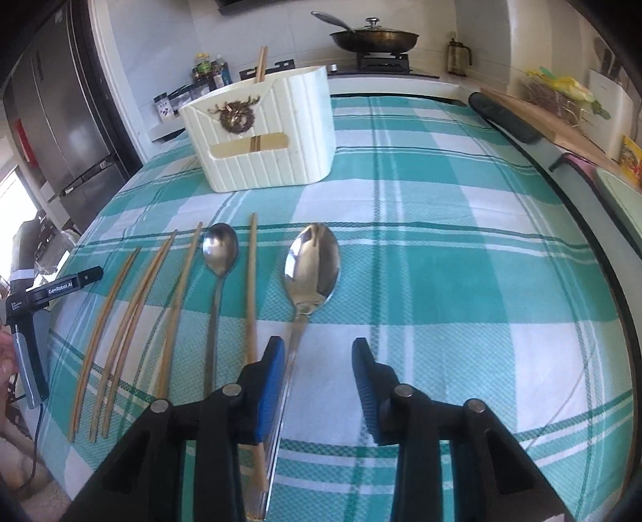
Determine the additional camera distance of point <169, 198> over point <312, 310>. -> About 15.4 centimeters
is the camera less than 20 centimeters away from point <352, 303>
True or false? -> True
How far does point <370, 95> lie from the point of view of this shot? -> About 52.2 centimeters
